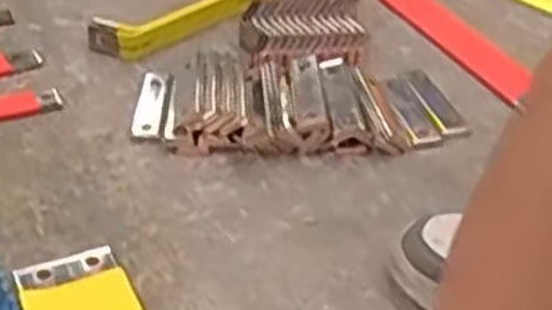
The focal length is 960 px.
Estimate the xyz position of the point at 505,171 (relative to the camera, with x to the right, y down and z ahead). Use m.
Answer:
(0.088, 0.006, 0.374)

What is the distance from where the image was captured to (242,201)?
80.8 cm

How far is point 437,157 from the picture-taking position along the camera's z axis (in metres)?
0.864

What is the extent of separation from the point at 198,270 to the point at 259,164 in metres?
0.141

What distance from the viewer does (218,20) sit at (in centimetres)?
101.6

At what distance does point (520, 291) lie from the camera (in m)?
0.373

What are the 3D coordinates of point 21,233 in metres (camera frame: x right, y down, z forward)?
(-0.206, 0.064, 0.766)

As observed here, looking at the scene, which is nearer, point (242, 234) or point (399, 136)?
point (242, 234)

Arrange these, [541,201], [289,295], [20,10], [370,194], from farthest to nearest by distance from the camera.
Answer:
[20,10], [370,194], [289,295], [541,201]

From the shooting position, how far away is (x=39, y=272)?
71.2cm

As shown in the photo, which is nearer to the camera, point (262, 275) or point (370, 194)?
point (262, 275)

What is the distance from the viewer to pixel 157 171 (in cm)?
82.9

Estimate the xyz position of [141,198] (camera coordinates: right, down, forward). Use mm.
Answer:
(-113, 37, 800)

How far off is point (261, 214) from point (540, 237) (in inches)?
17.35

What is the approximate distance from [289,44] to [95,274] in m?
0.353

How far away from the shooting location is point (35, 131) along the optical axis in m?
0.879

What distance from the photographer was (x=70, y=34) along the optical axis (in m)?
1.026

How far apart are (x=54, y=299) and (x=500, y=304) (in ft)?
1.332

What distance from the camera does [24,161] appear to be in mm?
842

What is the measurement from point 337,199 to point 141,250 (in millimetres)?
172

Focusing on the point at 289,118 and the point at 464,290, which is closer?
the point at 464,290

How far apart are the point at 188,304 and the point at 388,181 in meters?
0.221

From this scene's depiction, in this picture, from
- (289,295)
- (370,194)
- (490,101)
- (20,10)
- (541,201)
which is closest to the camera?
(541,201)
